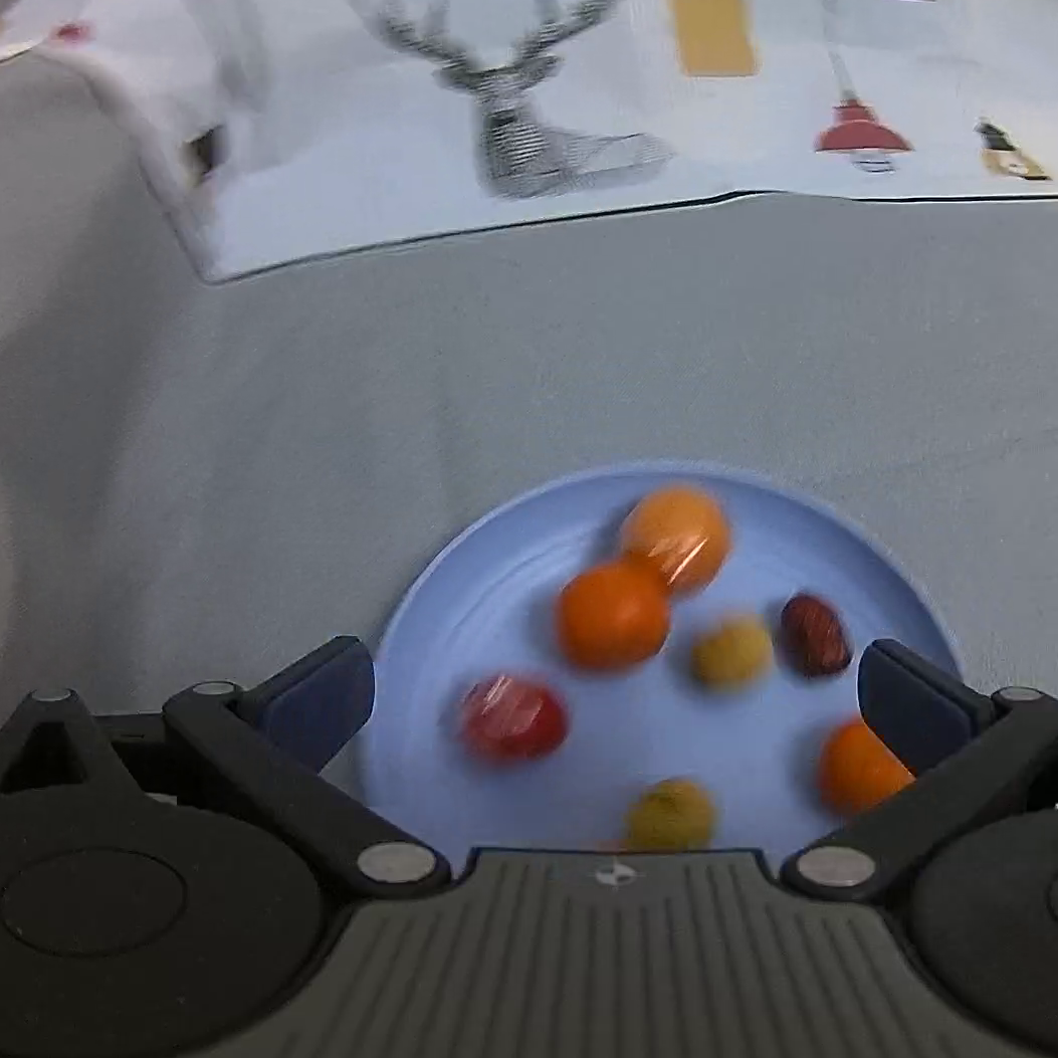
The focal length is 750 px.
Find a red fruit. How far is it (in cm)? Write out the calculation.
Position in the image: (511, 716)
Endpoints: (460, 718), (568, 718)
Span in the image = 568 - 460 = 108 px
True span: about 3.3 cm
Distance from the camera = focal length * true span / span in the image = 750 * 3.3 / 108 = 22.9 cm
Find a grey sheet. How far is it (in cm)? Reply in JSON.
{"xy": [232, 471], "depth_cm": 29.2}
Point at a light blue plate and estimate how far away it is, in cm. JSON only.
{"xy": [478, 612], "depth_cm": 24.5}
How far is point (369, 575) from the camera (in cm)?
26.6
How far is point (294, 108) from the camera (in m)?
0.400
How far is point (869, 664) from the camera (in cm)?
13.0
